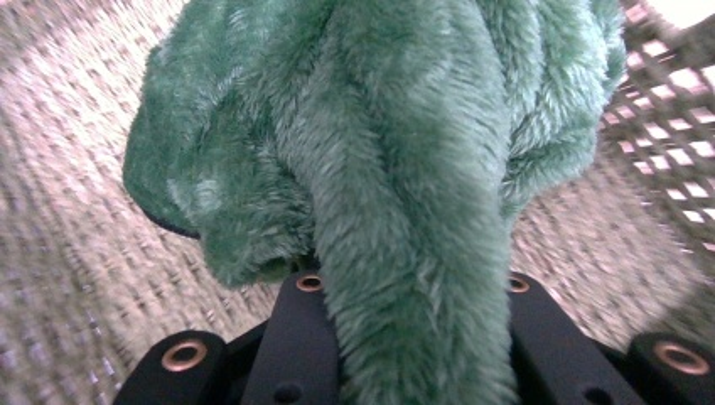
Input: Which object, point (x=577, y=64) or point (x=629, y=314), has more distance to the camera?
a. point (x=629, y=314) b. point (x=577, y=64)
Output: a
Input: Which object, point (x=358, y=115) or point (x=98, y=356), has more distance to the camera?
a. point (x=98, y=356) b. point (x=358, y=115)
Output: a
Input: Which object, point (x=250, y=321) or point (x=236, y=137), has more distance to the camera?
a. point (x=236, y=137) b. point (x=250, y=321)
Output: b
